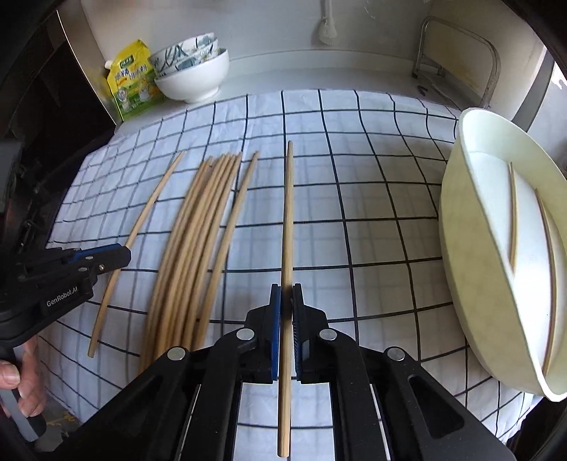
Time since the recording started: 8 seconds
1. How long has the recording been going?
The recording has been going for 8 seconds.
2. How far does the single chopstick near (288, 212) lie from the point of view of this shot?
0.151 m
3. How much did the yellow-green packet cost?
I can't tell the packet's price from this photo.
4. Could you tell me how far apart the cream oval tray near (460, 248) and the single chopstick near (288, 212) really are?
0.121 m
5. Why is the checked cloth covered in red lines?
The lines on the cloth are dark, not red.
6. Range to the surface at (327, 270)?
0.156 m
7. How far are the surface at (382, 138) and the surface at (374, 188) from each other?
0.081 m
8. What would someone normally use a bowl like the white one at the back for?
Holding or serving food
